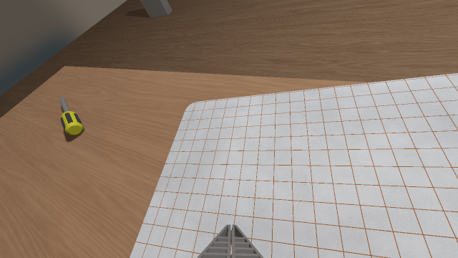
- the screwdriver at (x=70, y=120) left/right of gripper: left
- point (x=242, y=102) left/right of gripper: right
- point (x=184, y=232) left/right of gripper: left
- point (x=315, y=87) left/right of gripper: right
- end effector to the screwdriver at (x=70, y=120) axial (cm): 13
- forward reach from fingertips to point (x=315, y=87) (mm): 68
